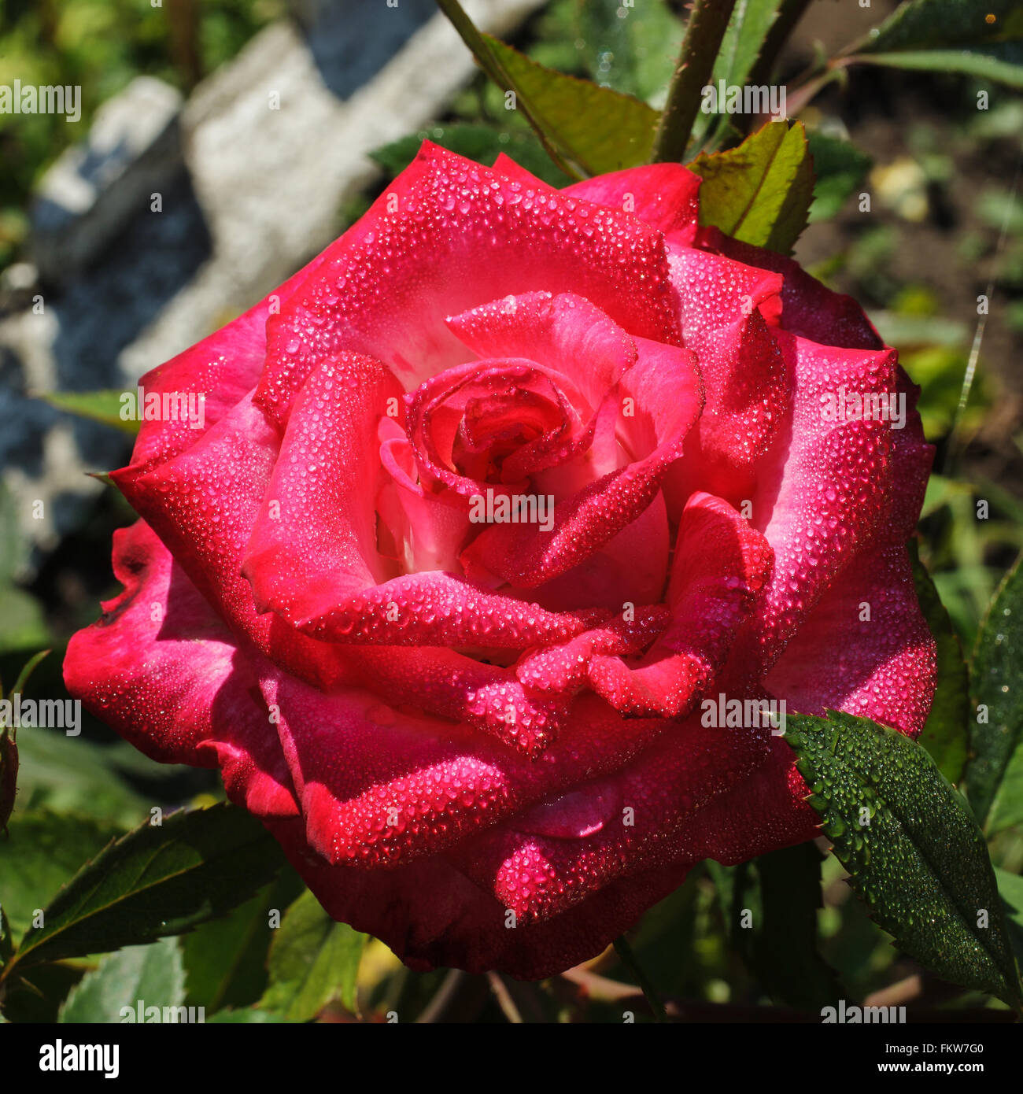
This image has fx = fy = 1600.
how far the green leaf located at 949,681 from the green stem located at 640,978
I'd say 0.07 m.
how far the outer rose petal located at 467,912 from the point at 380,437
I'd say 0.06 m.
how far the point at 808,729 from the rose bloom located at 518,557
I'd say 0.04 m.
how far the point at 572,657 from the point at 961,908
I'd say 0.06 m.
